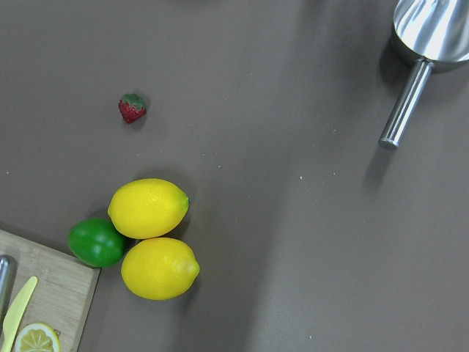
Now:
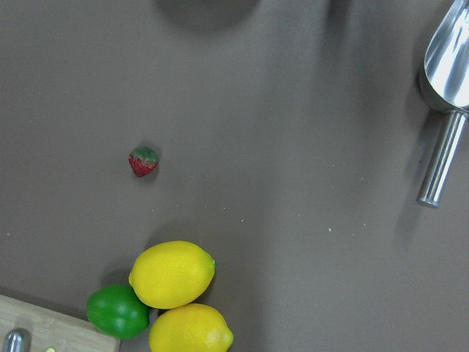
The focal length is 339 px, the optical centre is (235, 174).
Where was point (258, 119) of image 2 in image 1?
[240, 73]
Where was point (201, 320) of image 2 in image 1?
[170, 248]
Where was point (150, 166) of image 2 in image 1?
[137, 110]
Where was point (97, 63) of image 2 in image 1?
[99, 20]
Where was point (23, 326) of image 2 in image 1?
[11, 255]
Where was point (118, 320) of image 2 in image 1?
[96, 247]
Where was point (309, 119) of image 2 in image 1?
[288, 74]
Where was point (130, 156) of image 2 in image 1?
[120, 101]
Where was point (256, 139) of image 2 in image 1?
[238, 92]
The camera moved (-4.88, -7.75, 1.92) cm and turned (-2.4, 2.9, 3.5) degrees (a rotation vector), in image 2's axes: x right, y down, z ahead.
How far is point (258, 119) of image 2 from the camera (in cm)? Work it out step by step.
Same point in image 1: (240, 73)
Lens distortion: small
Without the rotation = (240, 73) rotated by (2.4, -2.9, -3.5) degrees = (216, 58)
Disparity in y = 58 - 119 = -61 px
Pixels from centre = 58 - 174 = -116 px
Depth = (focal length × move down - pixels from centre × move ahead) / disparity = (339 × (-7.75) - (-116) × 1.92) / (-61) = (-2627.25 - (-222.72)) / (-61) = -2404.53 / (-61) = 39.4 cm
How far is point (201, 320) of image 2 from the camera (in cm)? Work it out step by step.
Same point in image 1: (170, 248)
Lens distortion: small
Without the rotation = (170, 248) rotated by (2.4, -2.9, -3.5) degrees = (157, 238)
Disparity in y = 238 - 320 = -82 px
Pixels from centre = 238 - 174 = 64 px
Depth = (focal length × move down - pixels from centre × move ahead) / disparity = (339 × (-7.75) - 64 × 1.92) / (-82) = (-2627.25 - 122.88) / (-82) = -2750.13 / (-82) = 33.5 cm
